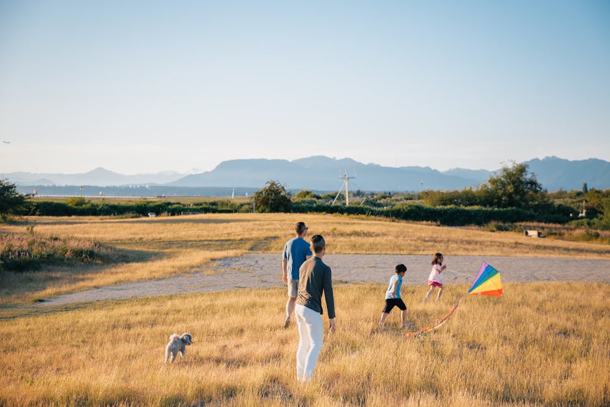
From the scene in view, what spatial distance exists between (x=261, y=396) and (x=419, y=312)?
7082mm

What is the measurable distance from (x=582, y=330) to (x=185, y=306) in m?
10.5

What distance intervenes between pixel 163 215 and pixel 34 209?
21.0 m

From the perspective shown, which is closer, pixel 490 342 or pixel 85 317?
pixel 490 342

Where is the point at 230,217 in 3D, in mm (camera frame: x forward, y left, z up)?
(58719, 10172, -1894)

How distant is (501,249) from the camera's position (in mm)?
32906

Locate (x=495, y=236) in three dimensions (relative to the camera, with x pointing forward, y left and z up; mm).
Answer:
(42000, -18489, -3244)

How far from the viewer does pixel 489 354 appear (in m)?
8.44

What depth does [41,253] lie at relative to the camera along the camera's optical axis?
2173 cm

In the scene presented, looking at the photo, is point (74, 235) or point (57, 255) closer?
point (57, 255)

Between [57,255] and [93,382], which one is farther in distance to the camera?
[57,255]

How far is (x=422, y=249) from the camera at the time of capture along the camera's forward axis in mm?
31062

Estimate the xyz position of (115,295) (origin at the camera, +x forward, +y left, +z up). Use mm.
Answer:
(15117, 6632, -3231)

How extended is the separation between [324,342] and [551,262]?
23.4 m

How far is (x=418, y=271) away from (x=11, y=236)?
21.9m

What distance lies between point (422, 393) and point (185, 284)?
13002mm

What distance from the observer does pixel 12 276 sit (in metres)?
18.3

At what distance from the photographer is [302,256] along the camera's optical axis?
9.55 metres

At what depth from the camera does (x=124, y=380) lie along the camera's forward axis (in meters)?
6.61

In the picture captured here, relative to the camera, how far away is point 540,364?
8.16 metres

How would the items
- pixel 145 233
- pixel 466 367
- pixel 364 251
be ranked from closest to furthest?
pixel 466 367
pixel 364 251
pixel 145 233

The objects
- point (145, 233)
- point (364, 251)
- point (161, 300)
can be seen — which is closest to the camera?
point (161, 300)

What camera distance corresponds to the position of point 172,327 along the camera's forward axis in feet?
33.9
